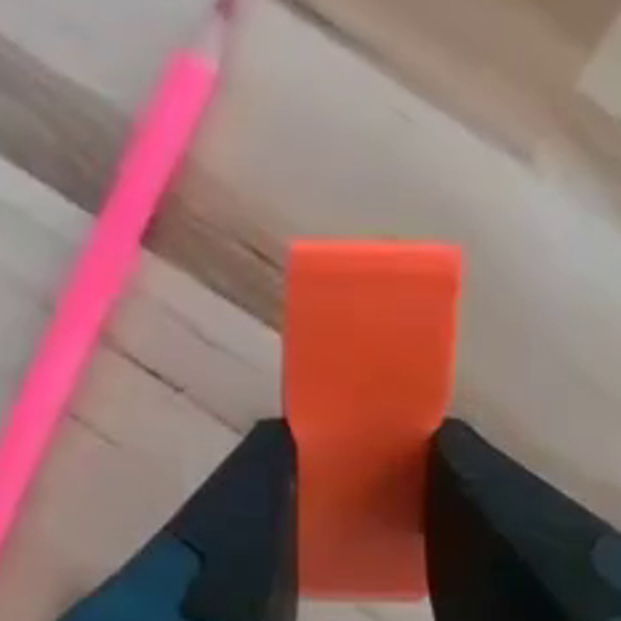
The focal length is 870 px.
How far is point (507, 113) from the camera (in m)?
0.136
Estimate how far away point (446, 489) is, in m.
0.089
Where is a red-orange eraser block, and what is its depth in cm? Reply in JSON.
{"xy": [371, 291], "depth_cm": 9.8}
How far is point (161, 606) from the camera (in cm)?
6.2
